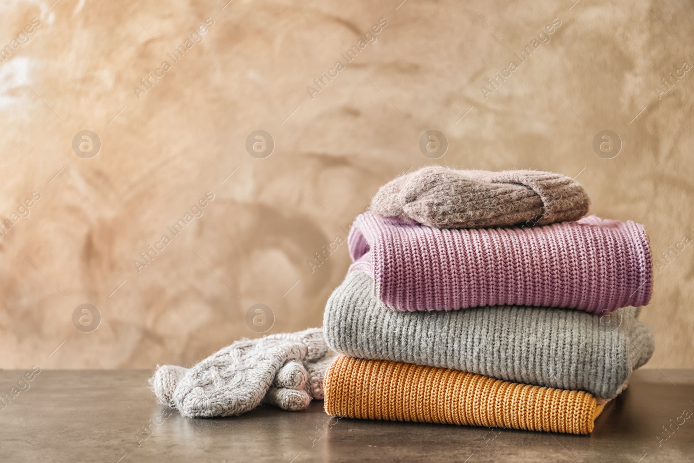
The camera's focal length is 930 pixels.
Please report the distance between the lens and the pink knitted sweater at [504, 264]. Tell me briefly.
The pink knitted sweater at [504, 264] sits about 92.4 cm away.
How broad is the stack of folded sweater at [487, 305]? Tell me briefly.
Best guess: 33.4 cm.
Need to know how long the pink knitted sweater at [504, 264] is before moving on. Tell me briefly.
About 30.1 cm, I think.
